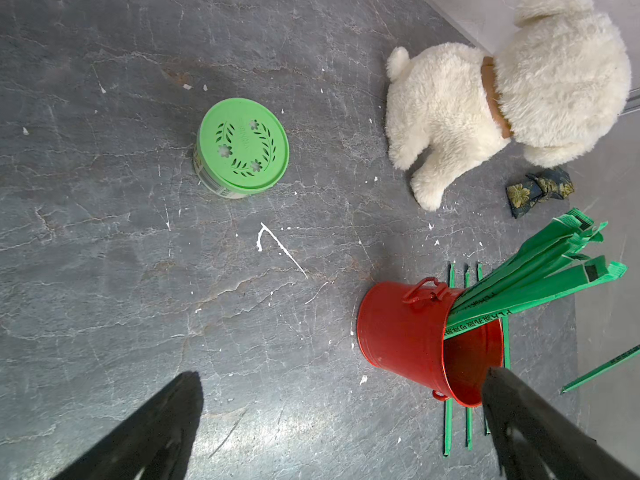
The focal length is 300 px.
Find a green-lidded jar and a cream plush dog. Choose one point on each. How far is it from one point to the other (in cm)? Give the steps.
Green-lidded jar: pixel (243, 143), depth ≈ 22.3 cm
Cream plush dog: pixel (554, 86), depth ≈ 26.4 cm
Difference across the image ≈ 27.0 cm
Depth difference = 26.4 - 22.3 = 4.1 cm
Distance = √(difference across the image² + depth difference²) = √(27.0² + 4.1²) = 27.3 cm
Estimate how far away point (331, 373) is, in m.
0.303
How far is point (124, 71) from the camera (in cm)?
22.6
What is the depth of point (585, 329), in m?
0.714
